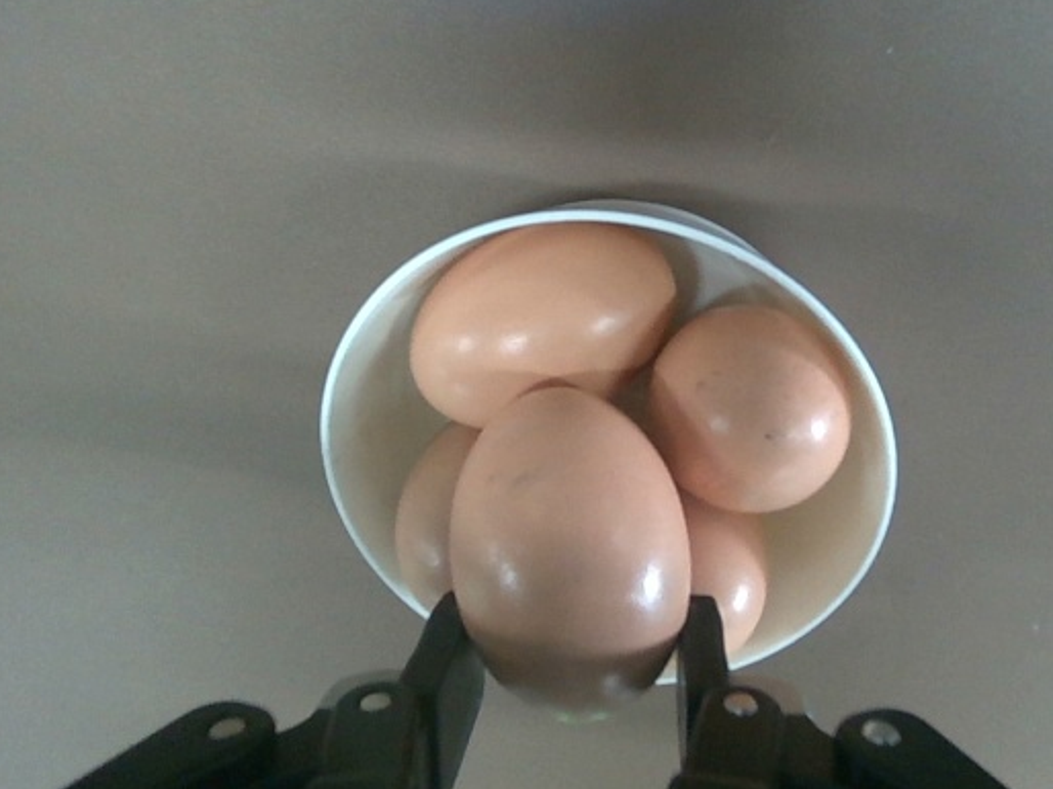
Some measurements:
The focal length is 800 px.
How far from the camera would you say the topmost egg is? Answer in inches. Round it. Approx. 6 in.
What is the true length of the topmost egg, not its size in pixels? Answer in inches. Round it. Approx. 2 in.
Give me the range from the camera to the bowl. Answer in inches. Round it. Approx. 7 in.
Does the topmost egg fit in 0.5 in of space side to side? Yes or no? No.
